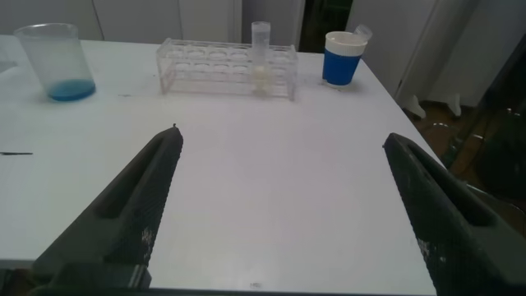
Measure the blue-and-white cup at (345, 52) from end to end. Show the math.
True size ≈ 10.1 cm
Opposite edges: (343, 85), (347, 32)
Size in pixels = √((347 - 343)² + (85 - 32)²) = 53 px
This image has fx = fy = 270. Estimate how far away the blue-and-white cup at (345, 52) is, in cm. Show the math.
Depth = focal length · true size / size in pixels = 270 · 10.1 / 53 = 51.5 cm
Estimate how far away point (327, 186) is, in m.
0.331
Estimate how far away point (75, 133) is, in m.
0.381
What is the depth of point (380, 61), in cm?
156.4
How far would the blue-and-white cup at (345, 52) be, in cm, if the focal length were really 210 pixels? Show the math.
Depth = focal length · true size / size in pixels = 210 · 10.1 / 53 = 40.0 cm
